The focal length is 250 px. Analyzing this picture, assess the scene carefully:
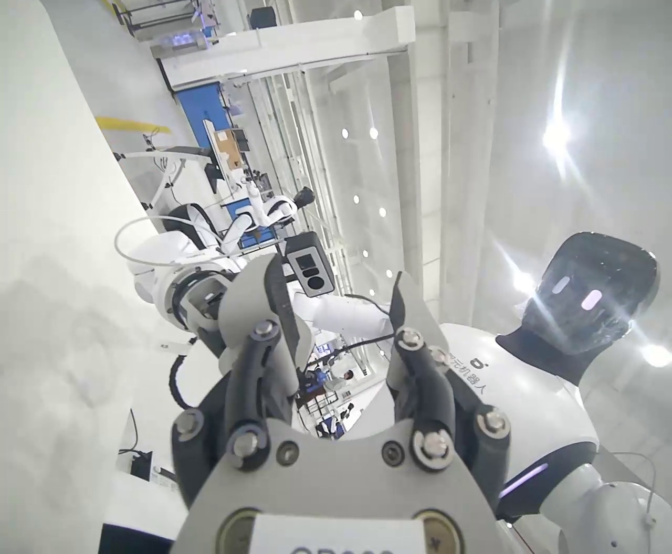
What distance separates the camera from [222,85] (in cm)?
537.3

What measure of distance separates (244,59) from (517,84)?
496.1 centimetres

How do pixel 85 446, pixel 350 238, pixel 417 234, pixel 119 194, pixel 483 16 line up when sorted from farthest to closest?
pixel 350 238
pixel 417 234
pixel 483 16
pixel 119 194
pixel 85 446

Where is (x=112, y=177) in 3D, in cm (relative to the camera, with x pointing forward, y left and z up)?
(48.3, 46.9, 20.4)

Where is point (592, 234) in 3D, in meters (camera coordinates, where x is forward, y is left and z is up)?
(0.417, -0.443, 0.076)

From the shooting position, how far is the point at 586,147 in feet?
10.051

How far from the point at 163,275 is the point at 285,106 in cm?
720.6

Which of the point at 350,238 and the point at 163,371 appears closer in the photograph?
the point at 163,371

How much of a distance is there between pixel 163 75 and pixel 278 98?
2394 millimetres

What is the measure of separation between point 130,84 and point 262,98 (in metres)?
3.849

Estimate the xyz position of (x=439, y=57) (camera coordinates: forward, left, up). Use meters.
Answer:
(4.525, -1.833, 4.178)

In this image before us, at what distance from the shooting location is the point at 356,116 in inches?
235.53

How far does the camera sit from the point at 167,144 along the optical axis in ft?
10.801

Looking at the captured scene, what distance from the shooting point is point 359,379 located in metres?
6.313

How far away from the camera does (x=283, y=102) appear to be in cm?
595.2

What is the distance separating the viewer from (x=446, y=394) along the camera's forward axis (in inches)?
2.87

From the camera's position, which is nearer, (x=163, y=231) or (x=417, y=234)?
(x=163, y=231)

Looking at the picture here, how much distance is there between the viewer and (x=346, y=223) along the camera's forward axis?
24.097 feet

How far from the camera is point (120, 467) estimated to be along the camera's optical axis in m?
0.884

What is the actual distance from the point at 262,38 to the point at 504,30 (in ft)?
14.094

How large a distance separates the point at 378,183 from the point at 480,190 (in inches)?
92.66

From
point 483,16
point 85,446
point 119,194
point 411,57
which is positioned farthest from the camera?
point 411,57
